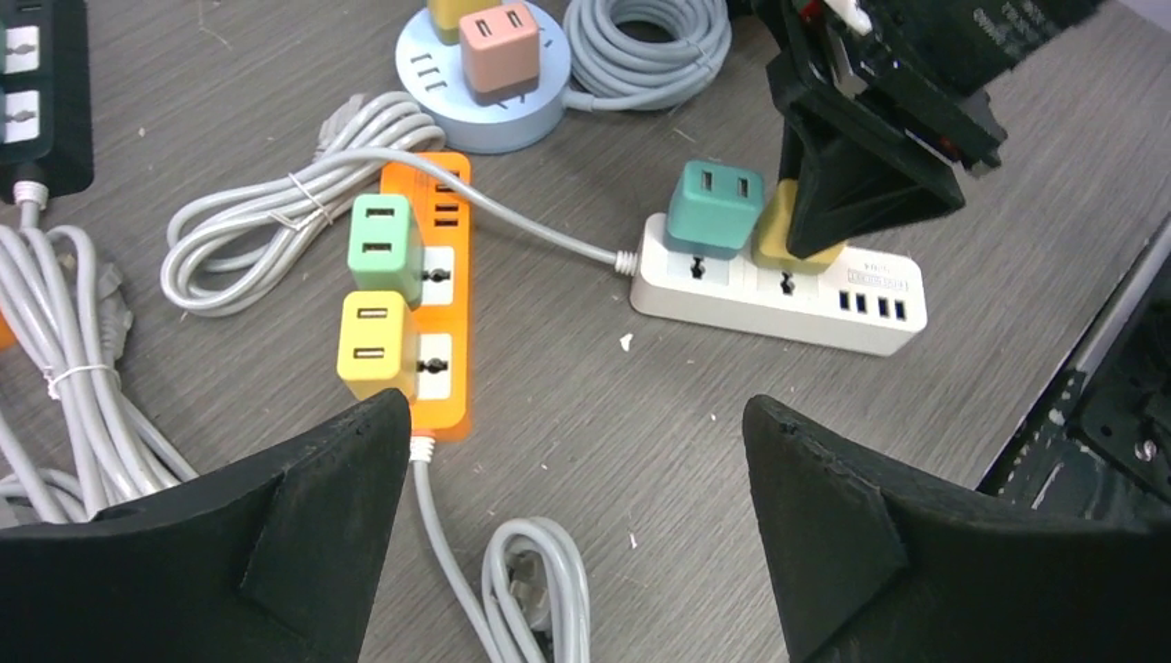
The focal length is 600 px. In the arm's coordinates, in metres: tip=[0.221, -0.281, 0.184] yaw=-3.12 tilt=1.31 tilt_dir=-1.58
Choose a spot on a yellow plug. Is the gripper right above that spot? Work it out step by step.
Yellow plug: pixel (380, 332)
Going straight down, the gripper lands at: (553, 511)
Error right in the image ≈ -0.076 m
Error up in the image ≈ 0.060 m
Image right, in the arm's axes = (cos(yaw), sin(yaw)) = (cos(-3.12), sin(-3.12)) = (-1.000, -0.022)
Image up, in the arm's axes = (-sin(yaw), cos(yaw)) = (0.022, -1.000)
Move = error right · image right + error up · image up = -0.076 · (-1.000, -0.022) + 0.060 · (0.022, -1.000) = (0.077, -0.058) m
New position = tip + move = (0.221, -0.281) + (0.077, -0.058) = (0.298, -0.339) m
Length of the move = √(0.077² + (-0.058)²) = 0.096 m
Lined up (within 0.02 m)? 0.096 ≥ 0.02, so no
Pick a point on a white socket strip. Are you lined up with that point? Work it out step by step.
White socket strip: pixel (851, 307)
Going straight down, the gripper lands at: (553, 511)
Error right in the image ≈ 0.156 m
Error up in the image ≈ 0.101 m
Image right, in the arm's axes = (cos(yaw), sin(yaw)) = (cos(-3.12), sin(-3.12)) = (-1.000, -0.022)
Image up, in the arm's axes = (-sin(yaw), cos(yaw)) = (0.022, -1.000)
Move = error right · image right + error up · image up = 0.156 · (-1.000, -0.022) + 0.101 · (0.022, -1.000) = (-0.154, -0.104) m
New position = tip + move = (0.221, -0.281) + (-0.154, -0.104) = (0.067, -0.385) m
Length of the move = √((-0.154)² + (-0.104)²) = 0.186 m
Lined up (within 0.02 m)? 0.186 ≥ 0.02, so no
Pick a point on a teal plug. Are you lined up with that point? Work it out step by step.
Teal plug: pixel (717, 200)
Going straight down, the gripper lands at: (553, 511)
Error right in the image ≈ 0.073 m
Error up in the image ≈ 0.130 m
Image right, in the arm's axes = (cos(yaw), sin(yaw)) = (cos(-3.12), sin(-3.12)) = (-1.000, -0.022)
Image up, in the arm's axes = (-sin(yaw), cos(yaw)) = (0.022, -1.000)
Move = error right · image right + error up · image up = 0.073 · (-1.000, -0.022) + 0.130 · (0.022, -1.000) = (-0.070, -0.132) m
New position = tip + move = (0.221, -0.281) + (-0.070, -0.132) = (0.151, -0.413) m
Length of the move = √((-0.070)² + (-0.132)²) = 0.149 m
Lined up (within 0.02 m)? 0.149 ≥ 0.02, so no
